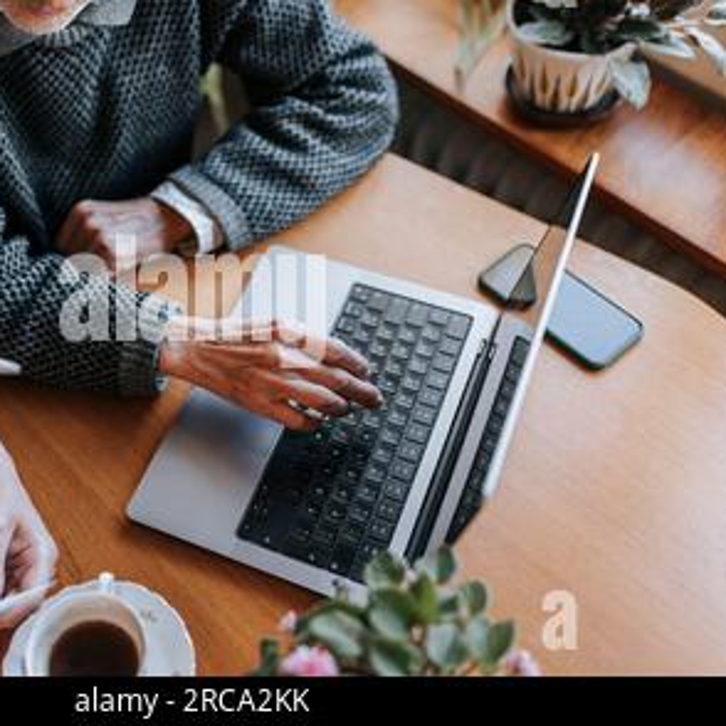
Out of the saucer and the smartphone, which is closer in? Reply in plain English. In the comparison between the saucer and the smartphone, the closer to the camera is the saucer.
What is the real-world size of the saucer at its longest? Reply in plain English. The actual length of the saucer is close to 12.5 cm.
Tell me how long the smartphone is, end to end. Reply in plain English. End to end, the smartphone spans about 14.0 cm.
